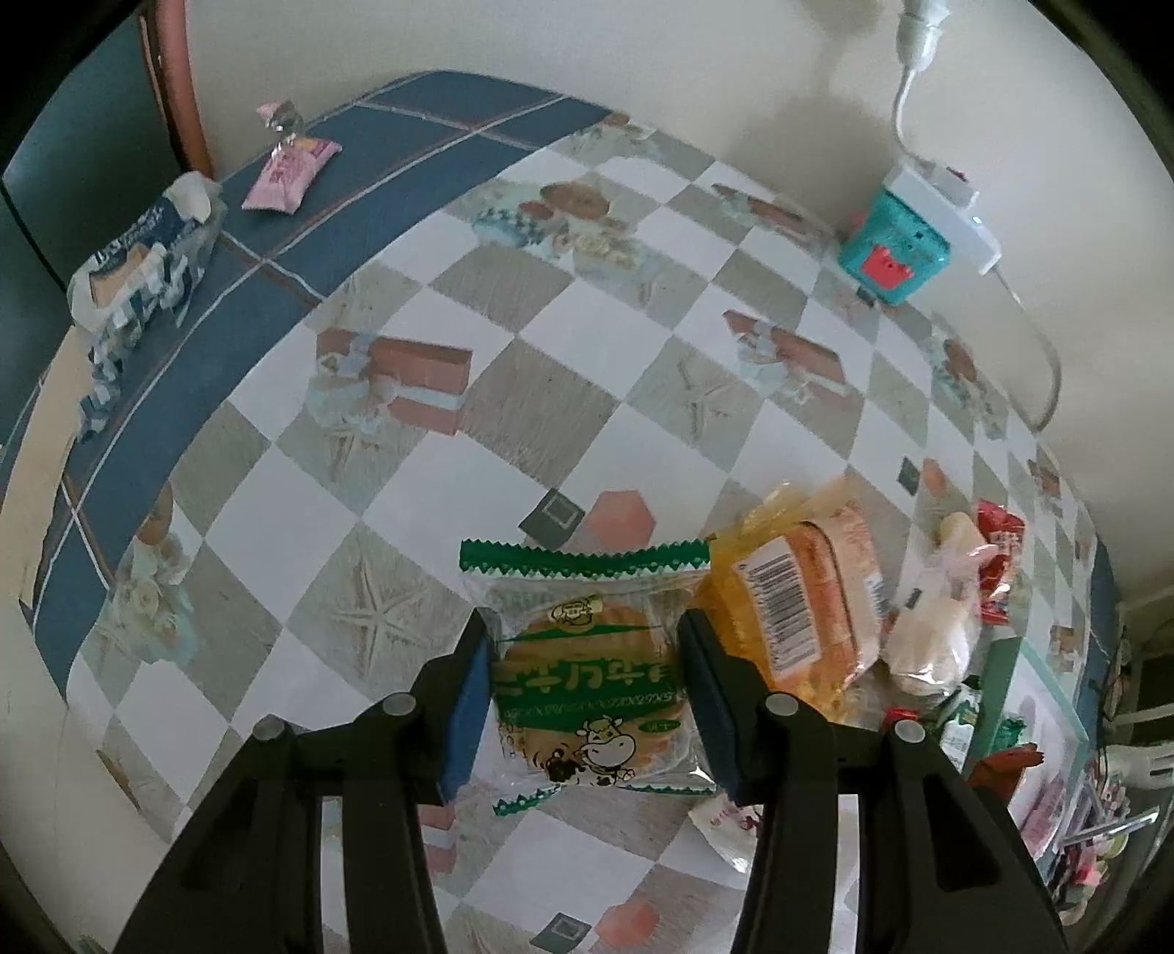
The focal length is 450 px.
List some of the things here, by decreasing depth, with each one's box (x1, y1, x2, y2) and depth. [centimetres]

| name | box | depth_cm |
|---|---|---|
| teal box | [839, 191, 950, 305] | 26.4 |
| clear plastic wrapped snack | [883, 513, 996, 697] | 16.9 |
| orange snack package | [697, 480, 885, 720] | 15.6 |
| clear plastic wrapped snack | [461, 541, 713, 808] | 10.1 |

